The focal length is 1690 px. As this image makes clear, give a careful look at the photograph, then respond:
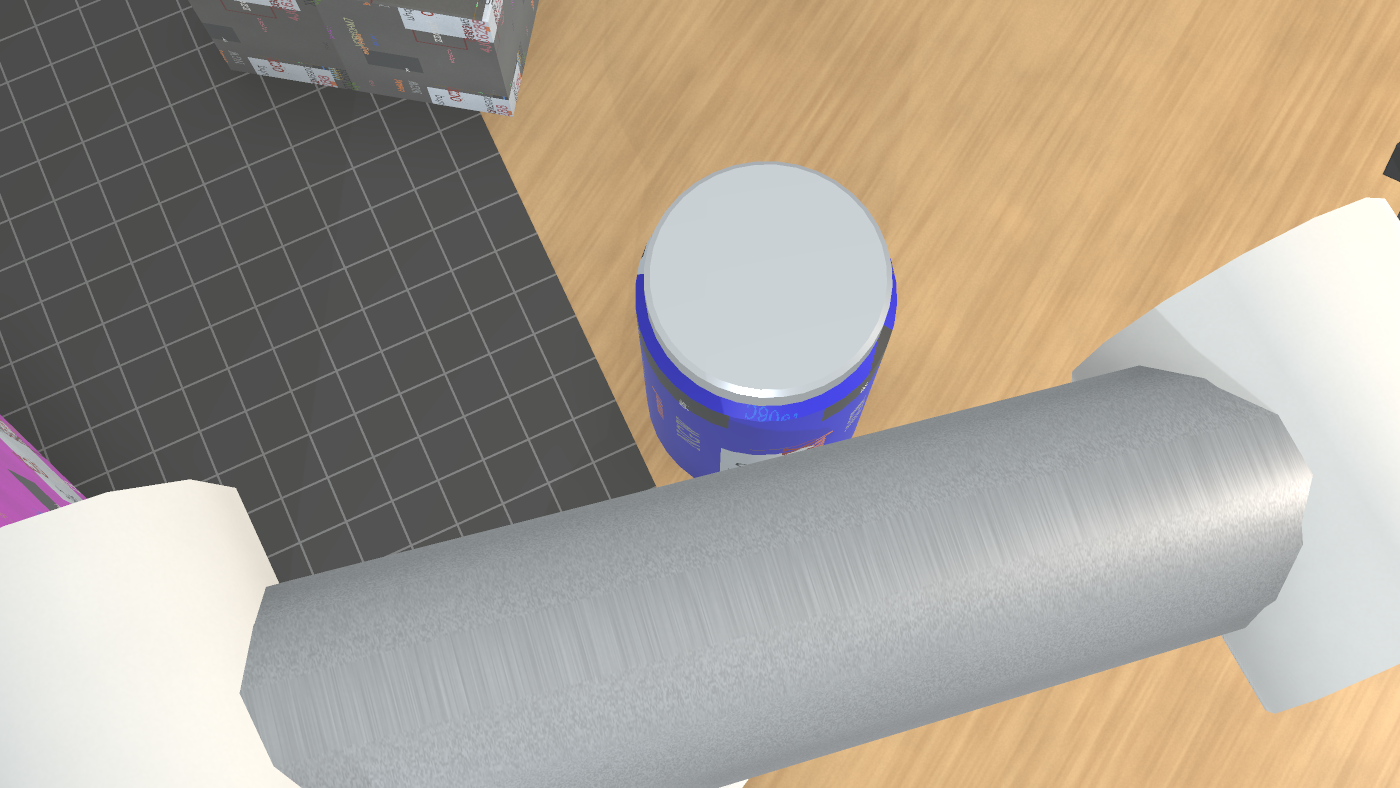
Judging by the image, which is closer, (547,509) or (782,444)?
(782,444)

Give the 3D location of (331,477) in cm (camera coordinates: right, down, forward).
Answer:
(-15.0, 3.4, 68.8)

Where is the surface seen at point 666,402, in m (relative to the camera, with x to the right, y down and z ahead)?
(-0.012, 0.003, 0.598)

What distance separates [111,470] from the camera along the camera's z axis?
68.9 cm

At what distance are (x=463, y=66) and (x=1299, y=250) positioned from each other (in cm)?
42.6

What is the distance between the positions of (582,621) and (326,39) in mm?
452

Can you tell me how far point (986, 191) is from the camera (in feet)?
2.362

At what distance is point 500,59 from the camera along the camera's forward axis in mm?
678

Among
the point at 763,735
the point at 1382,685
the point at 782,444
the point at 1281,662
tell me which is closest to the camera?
the point at 763,735

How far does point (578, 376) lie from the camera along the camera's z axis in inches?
27.51

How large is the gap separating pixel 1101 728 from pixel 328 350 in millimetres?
348

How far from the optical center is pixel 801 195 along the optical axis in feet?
1.823

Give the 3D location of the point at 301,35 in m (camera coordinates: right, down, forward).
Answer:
(-0.162, -0.145, 0.685)

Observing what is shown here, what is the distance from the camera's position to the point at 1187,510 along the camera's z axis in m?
0.319

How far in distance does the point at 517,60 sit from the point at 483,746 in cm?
47.6

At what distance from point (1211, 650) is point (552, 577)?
444mm

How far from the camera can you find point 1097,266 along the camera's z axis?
2.334 ft

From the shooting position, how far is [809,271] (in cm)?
54.9

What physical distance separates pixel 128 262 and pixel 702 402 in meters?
0.292

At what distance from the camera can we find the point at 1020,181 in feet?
2.365

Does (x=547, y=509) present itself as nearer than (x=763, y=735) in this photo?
No

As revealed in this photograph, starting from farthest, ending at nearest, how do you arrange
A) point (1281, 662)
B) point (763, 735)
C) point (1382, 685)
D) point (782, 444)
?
point (1382, 685), point (782, 444), point (1281, 662), point (763, 735)
